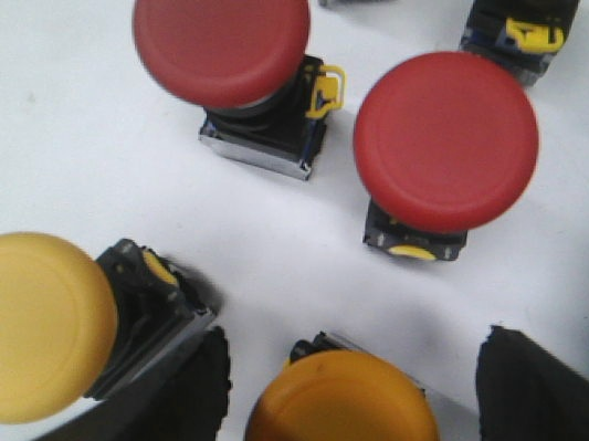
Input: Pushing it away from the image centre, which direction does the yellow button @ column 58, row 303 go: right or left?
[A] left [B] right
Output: [A]
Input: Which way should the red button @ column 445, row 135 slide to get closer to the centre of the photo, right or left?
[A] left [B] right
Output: [A]
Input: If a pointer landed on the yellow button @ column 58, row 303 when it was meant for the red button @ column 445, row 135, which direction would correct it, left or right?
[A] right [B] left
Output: [A]
